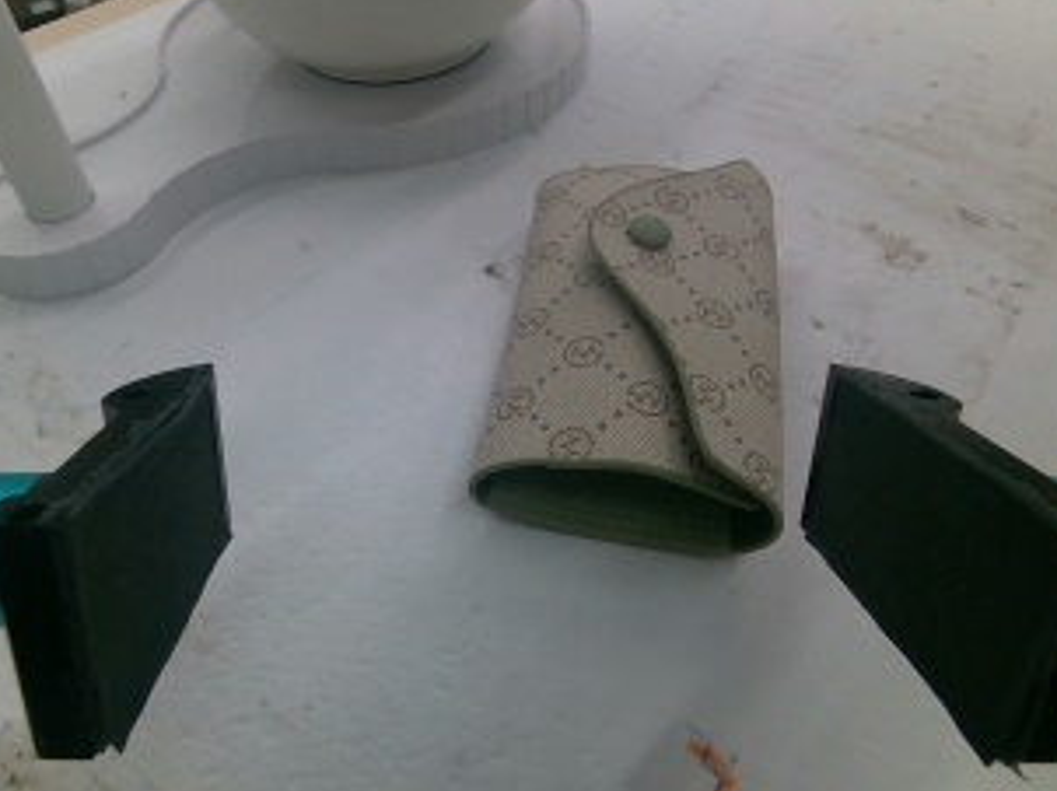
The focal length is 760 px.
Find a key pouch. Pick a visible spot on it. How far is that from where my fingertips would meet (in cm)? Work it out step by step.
Where the fingertips would meet: pixel (513, 449), depth ≈ 11.4 cm
Key pouch: pixel (645, 376), depth ≈ 15.5 cm
Ahead = object depth - fingertip depth = 15.5 - 11.4 = 4.1 cm
Right of the fingertips ≈ 3.0 cm
Down from the fingertips ≈ -1.2 cm
Straight-line distance = √(ahead² + right² + down²) = √(4.1² + 3.0² + (-1.2)²) = 5.2 cm
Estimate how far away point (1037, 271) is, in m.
0.21
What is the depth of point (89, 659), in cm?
6.9
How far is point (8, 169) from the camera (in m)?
0.21
